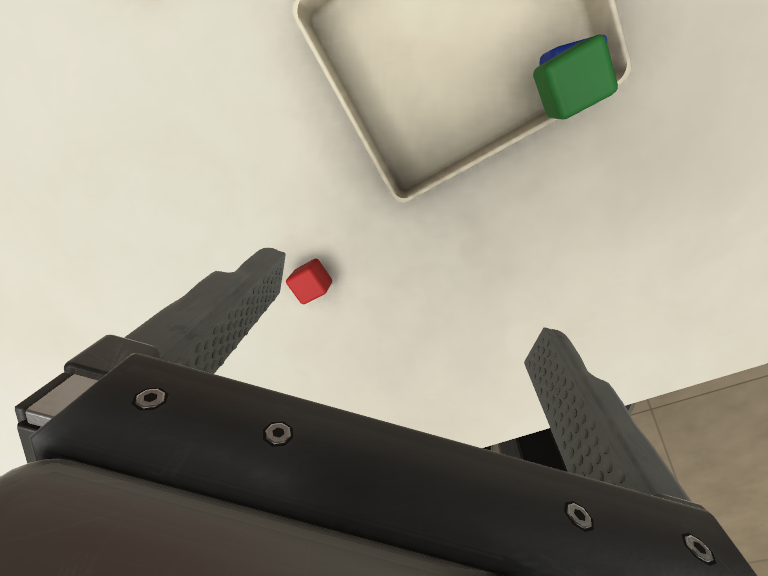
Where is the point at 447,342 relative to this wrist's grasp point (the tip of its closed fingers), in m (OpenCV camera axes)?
(0.042, 0.037, 0.147)

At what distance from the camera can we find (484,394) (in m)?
0.318

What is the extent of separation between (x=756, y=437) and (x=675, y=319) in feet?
4.889

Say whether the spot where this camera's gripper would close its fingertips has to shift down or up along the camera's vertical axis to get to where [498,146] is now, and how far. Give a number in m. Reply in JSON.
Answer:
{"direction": "up", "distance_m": 0.090}

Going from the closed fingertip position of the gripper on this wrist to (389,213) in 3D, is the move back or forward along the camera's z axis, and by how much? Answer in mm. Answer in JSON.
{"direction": "forward", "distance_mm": 104}

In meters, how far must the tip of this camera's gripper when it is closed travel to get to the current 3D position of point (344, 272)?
0.137

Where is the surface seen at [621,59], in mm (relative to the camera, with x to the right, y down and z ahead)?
(122, -117, 182)

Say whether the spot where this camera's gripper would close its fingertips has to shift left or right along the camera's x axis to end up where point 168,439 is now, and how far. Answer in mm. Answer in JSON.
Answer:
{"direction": "left", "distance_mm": 42}

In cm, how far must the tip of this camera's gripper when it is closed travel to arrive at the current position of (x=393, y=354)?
16.5

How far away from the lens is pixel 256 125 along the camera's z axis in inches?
9.43

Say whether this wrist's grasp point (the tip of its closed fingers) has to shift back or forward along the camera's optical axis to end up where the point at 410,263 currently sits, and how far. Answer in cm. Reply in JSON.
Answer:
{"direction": "forward", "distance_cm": 11.9}

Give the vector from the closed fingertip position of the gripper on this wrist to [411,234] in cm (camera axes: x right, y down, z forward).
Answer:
(0.9, -4.8, 10.9)

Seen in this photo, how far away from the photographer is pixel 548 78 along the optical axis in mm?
148

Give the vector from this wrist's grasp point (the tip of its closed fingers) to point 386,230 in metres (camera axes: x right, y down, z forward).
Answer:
(-0.009, -0.051, 0.110)

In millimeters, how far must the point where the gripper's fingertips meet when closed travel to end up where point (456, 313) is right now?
143

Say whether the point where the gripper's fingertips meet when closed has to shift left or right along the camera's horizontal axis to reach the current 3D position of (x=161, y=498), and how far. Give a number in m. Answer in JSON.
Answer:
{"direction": "left", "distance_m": 0.038}

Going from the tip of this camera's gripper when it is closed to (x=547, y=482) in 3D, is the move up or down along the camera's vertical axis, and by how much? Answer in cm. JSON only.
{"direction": "down", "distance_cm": 2.5}

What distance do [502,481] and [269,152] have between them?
0.808 ft

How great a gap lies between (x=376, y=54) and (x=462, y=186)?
9.6 cm

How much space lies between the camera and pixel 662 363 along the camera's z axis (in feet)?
0.941
